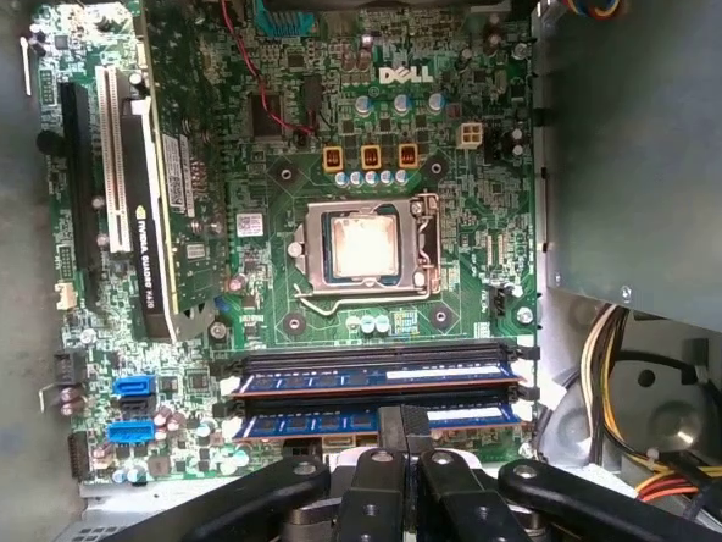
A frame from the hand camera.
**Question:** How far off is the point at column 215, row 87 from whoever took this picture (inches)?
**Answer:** Estimated at 9.4 in.

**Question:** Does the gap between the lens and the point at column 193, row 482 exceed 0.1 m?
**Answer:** yes

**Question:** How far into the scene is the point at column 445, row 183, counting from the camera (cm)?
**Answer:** 24.3 cm, roughly.

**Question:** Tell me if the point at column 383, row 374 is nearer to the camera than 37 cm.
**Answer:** yes

